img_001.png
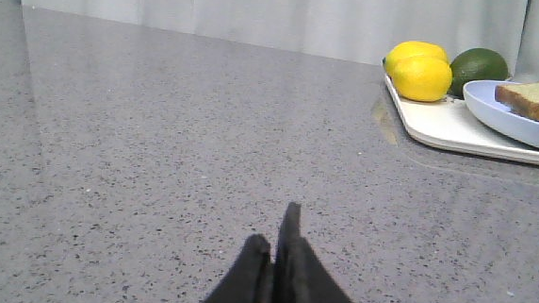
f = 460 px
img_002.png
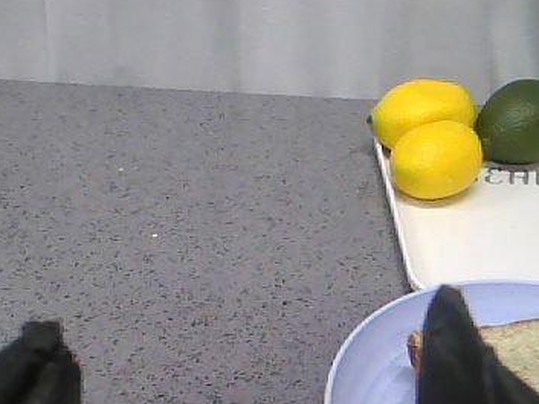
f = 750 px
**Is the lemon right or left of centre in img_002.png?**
Right

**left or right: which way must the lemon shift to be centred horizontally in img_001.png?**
Left

